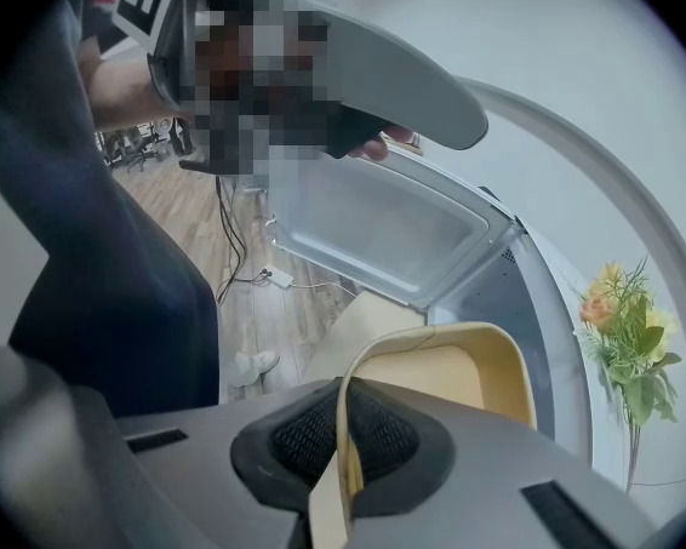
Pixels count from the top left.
### What distance is point x=222, y=285 from the camera at?
roughly 1.09 m

### What's the depth of point x=331, y=177 in this frame?
roughly 0.24 m

### What distance separates point x=266, y=256 from the camera?
roughly 1.27 m

